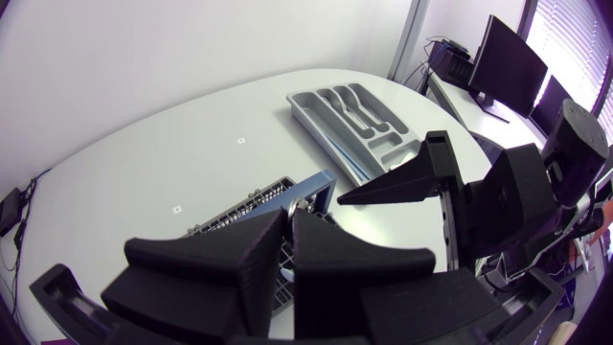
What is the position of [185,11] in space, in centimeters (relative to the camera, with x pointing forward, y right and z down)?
(43.7, -30.7, -39.7)

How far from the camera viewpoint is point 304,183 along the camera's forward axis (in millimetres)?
207

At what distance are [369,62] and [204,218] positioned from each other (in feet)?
3.700

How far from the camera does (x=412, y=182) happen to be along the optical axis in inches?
5.56

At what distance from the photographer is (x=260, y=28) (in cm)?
62.0

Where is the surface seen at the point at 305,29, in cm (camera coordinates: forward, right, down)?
(72.1, 2.8, -48.0)

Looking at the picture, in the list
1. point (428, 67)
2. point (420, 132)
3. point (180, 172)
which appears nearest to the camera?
point (180, 172)

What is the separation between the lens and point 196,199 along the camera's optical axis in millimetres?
409

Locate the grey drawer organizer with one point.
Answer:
(316, 121)

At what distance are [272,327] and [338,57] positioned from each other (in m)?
1.019

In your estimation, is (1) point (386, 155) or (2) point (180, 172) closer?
(2) point (180, 172)

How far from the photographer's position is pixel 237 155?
50.0 cm

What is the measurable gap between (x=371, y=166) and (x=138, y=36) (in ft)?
2.297

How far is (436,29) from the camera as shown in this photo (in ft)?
3.701

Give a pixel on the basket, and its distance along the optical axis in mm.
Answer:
(239, 207), 283 mm

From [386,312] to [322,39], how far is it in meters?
0.931

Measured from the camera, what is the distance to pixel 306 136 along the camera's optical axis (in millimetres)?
569

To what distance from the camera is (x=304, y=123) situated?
0.568m

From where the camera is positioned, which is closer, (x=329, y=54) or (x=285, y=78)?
(x=285, y=78)
